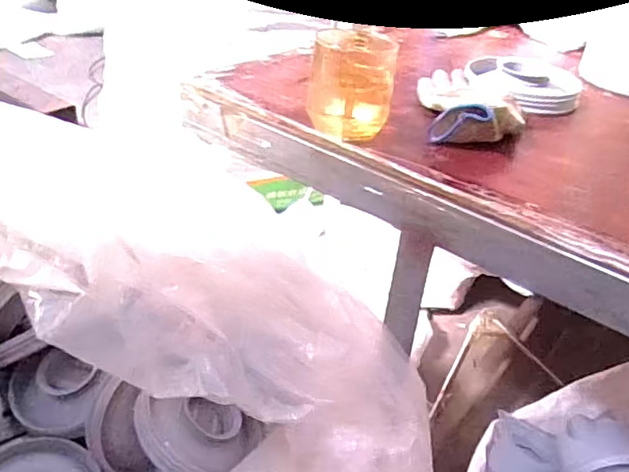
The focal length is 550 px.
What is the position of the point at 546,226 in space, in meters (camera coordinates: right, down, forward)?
(0.182, -0.007, 0.423)

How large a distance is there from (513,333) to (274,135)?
812 mm

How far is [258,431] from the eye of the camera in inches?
24.84

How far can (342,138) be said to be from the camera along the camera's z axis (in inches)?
19.53

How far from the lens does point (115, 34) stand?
1.41 m

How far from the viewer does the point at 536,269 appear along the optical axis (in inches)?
17.80

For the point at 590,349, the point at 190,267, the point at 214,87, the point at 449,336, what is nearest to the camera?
the point at 190,267

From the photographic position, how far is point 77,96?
246.3 cm

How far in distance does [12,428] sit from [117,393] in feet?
0.52

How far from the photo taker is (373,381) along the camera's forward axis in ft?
1.75

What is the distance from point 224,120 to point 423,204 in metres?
0.24

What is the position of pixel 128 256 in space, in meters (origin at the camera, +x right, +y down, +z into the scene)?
(-0.178, 0.020, 0.548)

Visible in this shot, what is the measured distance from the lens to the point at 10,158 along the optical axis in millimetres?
673

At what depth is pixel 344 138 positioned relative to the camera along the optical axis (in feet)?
1.63

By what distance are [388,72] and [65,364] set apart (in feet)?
1.54

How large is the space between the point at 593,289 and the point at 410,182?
0.17 meters

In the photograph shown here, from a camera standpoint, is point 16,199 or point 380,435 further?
point 16,199

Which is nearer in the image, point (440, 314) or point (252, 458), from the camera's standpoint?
point (252, 458)

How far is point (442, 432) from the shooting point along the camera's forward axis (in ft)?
3.41

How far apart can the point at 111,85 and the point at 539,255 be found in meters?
1.29

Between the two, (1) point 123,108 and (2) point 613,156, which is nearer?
(2) point 613,156

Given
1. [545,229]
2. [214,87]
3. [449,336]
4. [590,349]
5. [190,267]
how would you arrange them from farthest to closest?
1. [449,336]
2. [590,349]
3. [214,87]
4. [190,267]
5. [545,229]

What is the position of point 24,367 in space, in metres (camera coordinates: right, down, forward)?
(-0.323, 0.148, 0.645)
